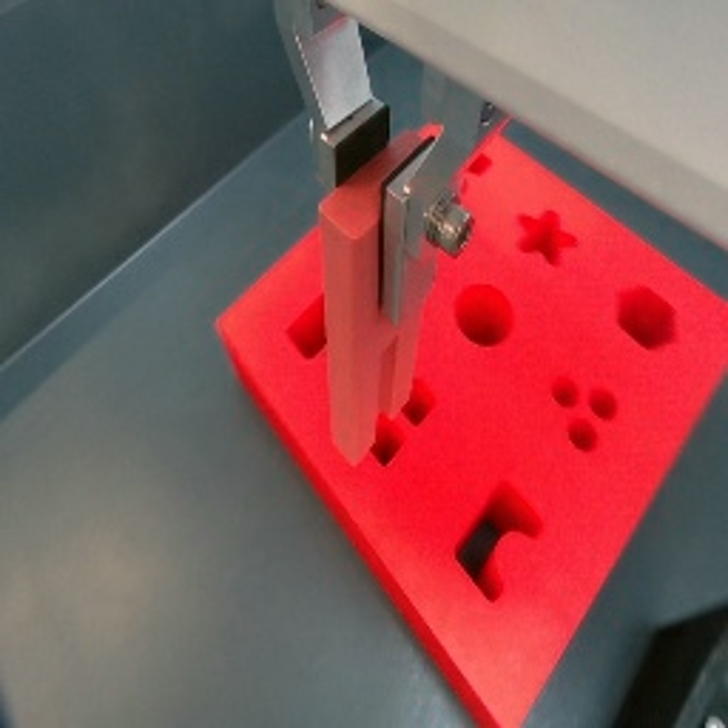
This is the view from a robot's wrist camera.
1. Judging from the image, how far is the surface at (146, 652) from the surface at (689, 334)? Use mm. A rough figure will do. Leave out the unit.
342
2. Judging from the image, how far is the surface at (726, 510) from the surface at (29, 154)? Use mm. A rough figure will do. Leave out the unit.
483
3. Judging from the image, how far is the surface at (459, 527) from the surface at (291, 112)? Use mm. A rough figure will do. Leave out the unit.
344
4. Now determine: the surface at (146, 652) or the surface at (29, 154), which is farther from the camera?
surface at (29, 154)
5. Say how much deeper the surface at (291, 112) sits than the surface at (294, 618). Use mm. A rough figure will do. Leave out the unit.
178
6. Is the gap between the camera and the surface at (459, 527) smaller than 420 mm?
yes
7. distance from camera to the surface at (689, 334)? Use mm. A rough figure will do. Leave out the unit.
256
